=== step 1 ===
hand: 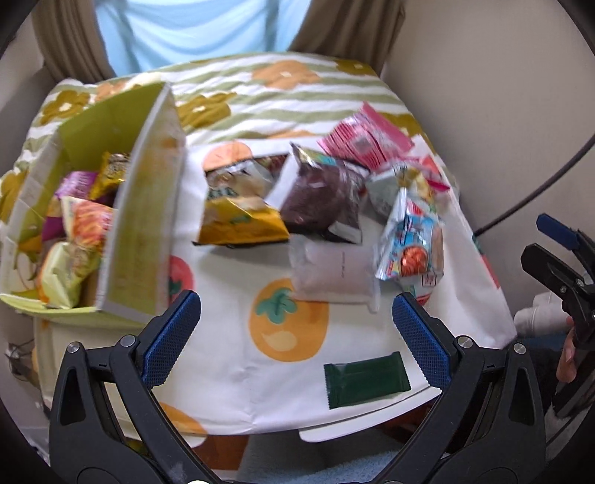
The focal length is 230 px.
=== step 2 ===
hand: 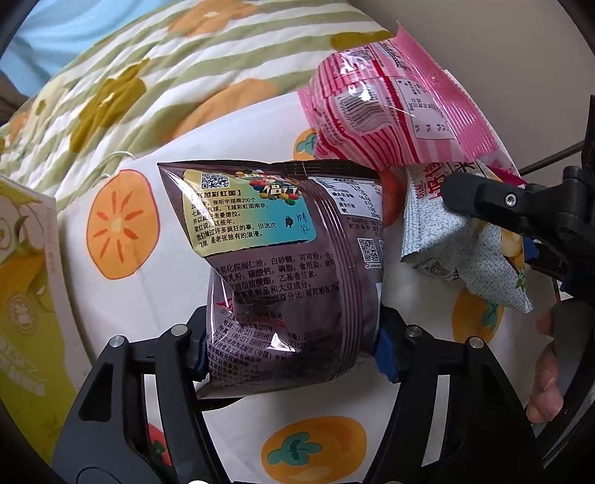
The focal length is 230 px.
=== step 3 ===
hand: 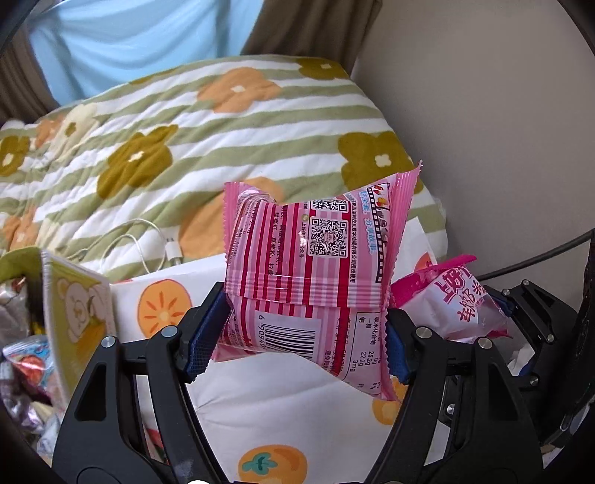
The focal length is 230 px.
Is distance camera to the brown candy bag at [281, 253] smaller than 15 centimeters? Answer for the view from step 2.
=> Yes.
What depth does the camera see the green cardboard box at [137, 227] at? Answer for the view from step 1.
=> Roughly 17 centimeters.
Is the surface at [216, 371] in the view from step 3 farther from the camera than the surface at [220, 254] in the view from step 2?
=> Yes.
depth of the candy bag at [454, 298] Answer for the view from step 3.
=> Roughly 12 centimeters.
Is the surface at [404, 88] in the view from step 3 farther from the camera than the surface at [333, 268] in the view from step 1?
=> Yes.
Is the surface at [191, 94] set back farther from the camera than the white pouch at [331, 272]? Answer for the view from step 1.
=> Yes.
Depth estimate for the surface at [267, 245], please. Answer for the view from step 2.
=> Roughly 8 centimeters.
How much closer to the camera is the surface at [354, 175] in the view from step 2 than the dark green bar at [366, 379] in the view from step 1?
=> 9 centimeters.
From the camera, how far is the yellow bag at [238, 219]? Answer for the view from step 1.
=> Roughly 22 centimeters.
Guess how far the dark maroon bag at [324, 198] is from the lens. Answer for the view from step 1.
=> Roughly 25 centimeters.
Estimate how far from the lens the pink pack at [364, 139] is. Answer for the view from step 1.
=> Roughly 30 centimeters.
